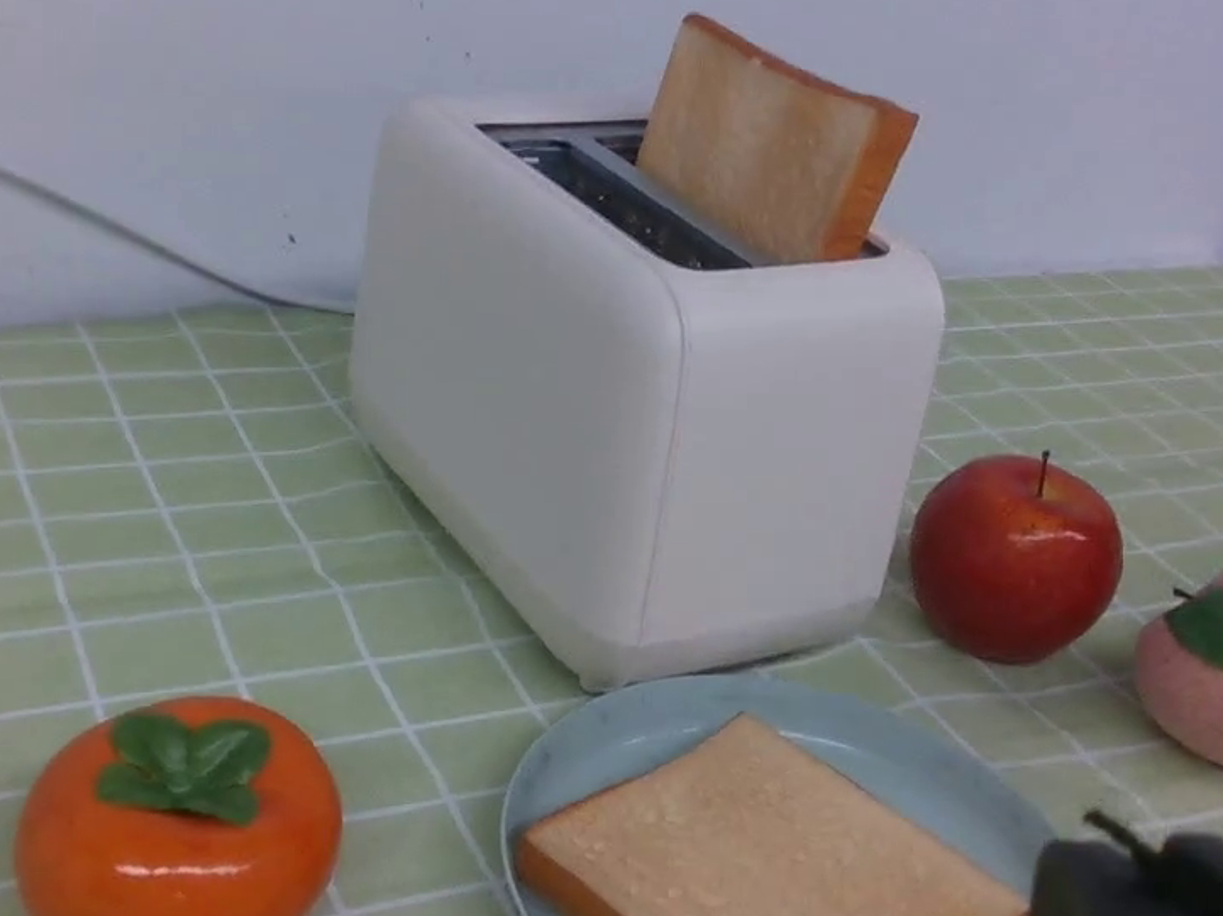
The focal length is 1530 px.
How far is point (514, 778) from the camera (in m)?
0.497
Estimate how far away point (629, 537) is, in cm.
50.6
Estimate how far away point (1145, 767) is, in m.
0.581
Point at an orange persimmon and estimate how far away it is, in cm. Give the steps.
Location: (180, 820)
Endpoints: (18, 893), (340, 798)
Apparent span = sqrt((340 - 18)**2 + (893 - 798)**2) = 336 px
Real span ~ 8.8 cm
Depth = focal length * real span / apparent span = 1530 * 8.8 / 336 = 40.1 cm
